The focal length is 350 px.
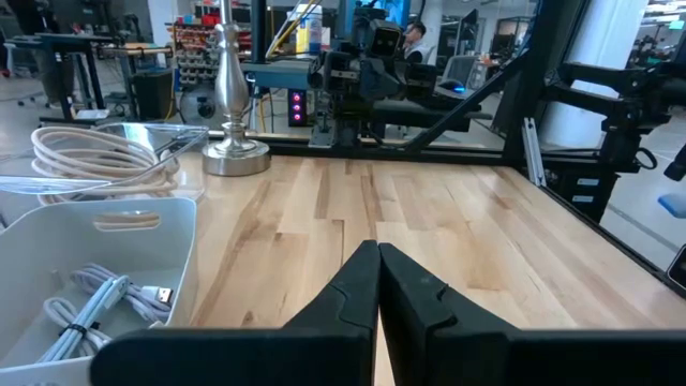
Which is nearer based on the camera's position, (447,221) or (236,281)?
(236,281)

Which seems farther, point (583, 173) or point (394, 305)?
point (583, 173)

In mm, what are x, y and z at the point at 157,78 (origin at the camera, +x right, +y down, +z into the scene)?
(-1659, -1032, 3024)

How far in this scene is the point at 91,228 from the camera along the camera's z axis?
32.1cm

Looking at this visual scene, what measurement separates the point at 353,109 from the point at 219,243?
15.81 inches

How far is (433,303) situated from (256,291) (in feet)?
0.979

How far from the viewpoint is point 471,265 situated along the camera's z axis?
39.1cm

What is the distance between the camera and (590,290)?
0.362 meters

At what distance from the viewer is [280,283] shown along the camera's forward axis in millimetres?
349

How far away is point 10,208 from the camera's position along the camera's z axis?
14.47 inches

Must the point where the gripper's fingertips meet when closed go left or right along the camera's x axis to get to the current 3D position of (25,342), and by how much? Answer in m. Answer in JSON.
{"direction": "left", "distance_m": 0.253}

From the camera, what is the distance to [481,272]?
38.0 cm

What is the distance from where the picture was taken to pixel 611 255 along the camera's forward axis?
418 mm

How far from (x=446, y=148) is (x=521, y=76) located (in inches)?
7.93

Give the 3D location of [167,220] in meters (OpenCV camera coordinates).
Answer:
(-0.171, 0.023, 0.331)

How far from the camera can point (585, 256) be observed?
411 mm

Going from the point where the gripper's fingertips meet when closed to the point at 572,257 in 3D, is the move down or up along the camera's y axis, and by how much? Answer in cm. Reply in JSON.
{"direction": "down", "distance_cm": 5.4}

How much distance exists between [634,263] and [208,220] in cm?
52.2

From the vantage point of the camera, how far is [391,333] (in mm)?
85

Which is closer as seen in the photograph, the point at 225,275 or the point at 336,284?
the point at 336,284

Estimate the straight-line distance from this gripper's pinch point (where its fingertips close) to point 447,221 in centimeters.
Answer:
38.3

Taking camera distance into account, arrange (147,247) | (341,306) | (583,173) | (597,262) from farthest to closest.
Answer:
(583,173) > (597,262) > (147,247) > (341,306)

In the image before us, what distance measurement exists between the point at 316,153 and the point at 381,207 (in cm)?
22.4

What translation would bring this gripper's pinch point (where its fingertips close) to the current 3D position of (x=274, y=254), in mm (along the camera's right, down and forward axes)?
(-90, 46, 281)

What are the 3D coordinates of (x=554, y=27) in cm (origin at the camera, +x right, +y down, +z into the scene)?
(38.2, -30.9, 62.9)

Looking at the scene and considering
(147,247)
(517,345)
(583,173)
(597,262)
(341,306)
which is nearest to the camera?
(517,345)

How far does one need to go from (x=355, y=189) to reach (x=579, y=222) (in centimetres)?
32.3
